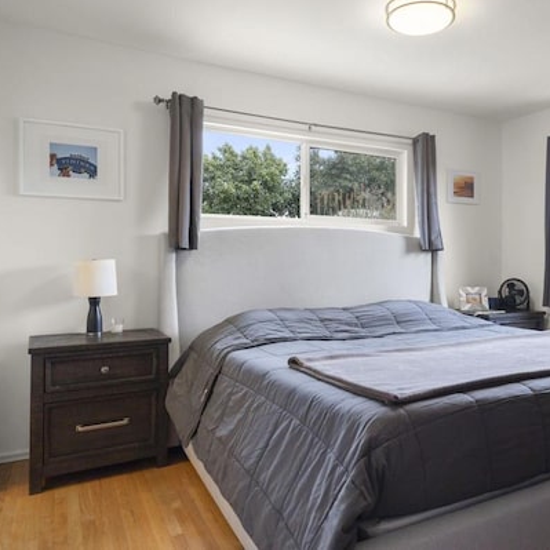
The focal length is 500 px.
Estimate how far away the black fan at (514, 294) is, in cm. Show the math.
Endpoints: (514, 277), (514, 311)
Real size ≈ 29.6 cm
Size in the image = 311 - 277 = 34 px
Distance = focal length · real size / size in the image = 500 · 29.6 / 34 = 435.3 cm
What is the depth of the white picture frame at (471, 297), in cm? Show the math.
Endpoints: (459, 299), (488, 299)
Real size ≈ 24.3 cm
Size in the image = 488 - 459 = 29 px
Distance = focal length · real size / size in the image = 500 · 24.3 / 29 = 419.0 cm
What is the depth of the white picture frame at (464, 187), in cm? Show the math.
Endpoints: (462, 171), (462, 203)
Real size ≈ 28.2 cm
Size in the image = 203 - 171 = 32 px
Distance = focal length · real size / size in the image = 500 · 28.2 / 32 = 440.6 cm
